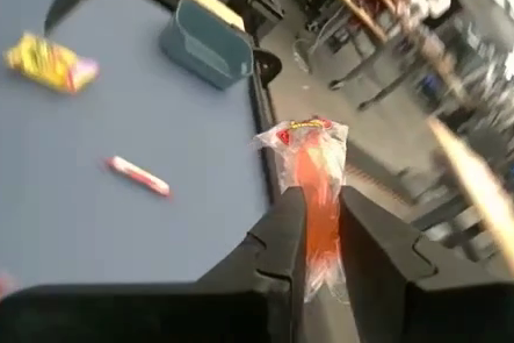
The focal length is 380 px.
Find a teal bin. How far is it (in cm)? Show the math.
Location: (204, 45)
Endpoints: (170, 22), (249, 75)
Size in the image = sqrt((249 - 170)^2 + (75 - 22)^2) = 95 px
Physical size ≈ 15.9 cm
Depth = focal length * physical size / size in the image = 380 * 15.9 / 95 = 63.6 cm
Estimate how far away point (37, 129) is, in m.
0.364
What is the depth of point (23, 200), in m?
0.317
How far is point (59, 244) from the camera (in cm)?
31.8
